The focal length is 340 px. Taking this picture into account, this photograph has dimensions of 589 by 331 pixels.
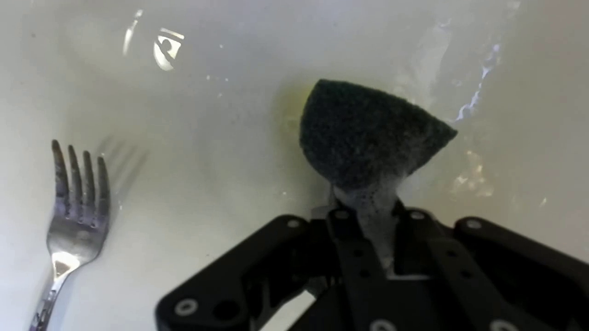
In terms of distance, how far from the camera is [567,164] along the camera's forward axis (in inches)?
6.93

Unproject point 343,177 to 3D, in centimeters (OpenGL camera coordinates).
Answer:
(2.0, -0.4, -14.3)

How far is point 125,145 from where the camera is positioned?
16.4cm

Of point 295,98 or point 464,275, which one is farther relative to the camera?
point 295,98

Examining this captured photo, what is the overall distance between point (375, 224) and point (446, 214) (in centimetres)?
6.4

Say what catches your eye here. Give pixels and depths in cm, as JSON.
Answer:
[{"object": "fork", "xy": [78, 234], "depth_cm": 17.2}]

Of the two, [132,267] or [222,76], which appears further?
[132,267]

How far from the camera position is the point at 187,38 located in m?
0.153

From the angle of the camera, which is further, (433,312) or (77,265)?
(77,265)

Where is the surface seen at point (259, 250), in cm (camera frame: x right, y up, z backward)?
(-1.2, -2.6, -10.5)

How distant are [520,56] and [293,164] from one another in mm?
121

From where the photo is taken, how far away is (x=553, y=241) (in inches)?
7.33

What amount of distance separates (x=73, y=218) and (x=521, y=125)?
0.230 metres

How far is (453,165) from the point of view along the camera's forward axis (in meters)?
0.175

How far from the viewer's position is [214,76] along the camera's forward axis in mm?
158

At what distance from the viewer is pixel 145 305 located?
18.7cm

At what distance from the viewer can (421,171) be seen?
0.574ft

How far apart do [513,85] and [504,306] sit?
0.428 feet
